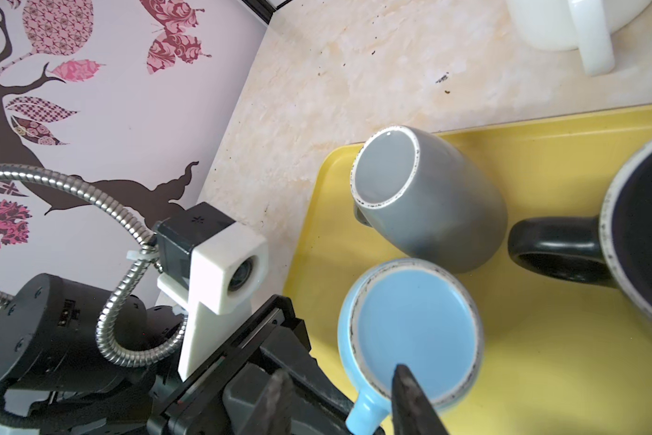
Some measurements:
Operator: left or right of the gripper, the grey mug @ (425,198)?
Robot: right
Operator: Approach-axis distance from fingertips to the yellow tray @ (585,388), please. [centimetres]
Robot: approx. 5.3 cm
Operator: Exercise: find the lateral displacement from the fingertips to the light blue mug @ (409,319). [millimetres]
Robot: 30 mm right
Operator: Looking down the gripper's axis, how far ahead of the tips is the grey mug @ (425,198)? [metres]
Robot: approx. 0.095 m
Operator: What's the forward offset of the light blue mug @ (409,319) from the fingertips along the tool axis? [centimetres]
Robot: approx. 4.4 cm
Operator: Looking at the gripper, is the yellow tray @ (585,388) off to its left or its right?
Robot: right
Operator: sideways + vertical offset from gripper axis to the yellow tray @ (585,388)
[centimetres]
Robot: 13.5 cm right; 7.5 cm down
